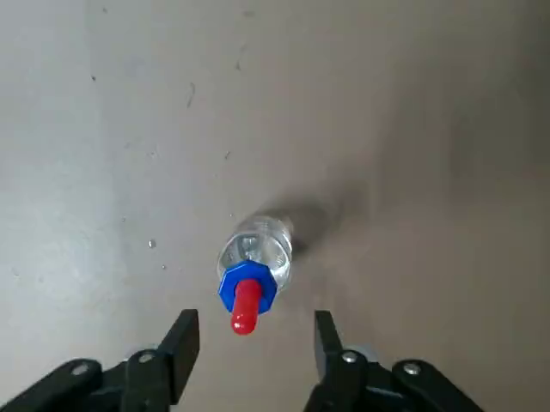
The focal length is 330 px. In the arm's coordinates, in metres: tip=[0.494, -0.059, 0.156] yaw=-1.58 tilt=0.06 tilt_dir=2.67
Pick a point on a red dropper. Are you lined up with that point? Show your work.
Red dropper: pixel (249, 287)
Going straight down, the gripper lands at: (264, 281)
Gap right in the image ≈ -0.008 m
Gap up in the image ≈ 0.000 m
Image right, in the arm's axes = (cos(yaw), sin(yaw)) = (cos(-1.58), sin(-1.58)) = (-0.009, -1.000)
Image up, in the arm's axes = (-sin(yaw), cos(yaw)) = (1.000, -0.009)
Move = gap right * image right + gap up * image up = -0.008 * (-0.009, -1.000) + 0.000 * (1.000, -0.009) = (0.000, 0.008) m
Target = tip + move = (0.494, -0.059) + (0.000, 0.008) = (0.494, -0.051) m
Length of the move = sqrt(0.000^2 + 0.008^2) = 0.008 m
Lined up (within 0.02 m)? 0.008 < 0.02, so yes
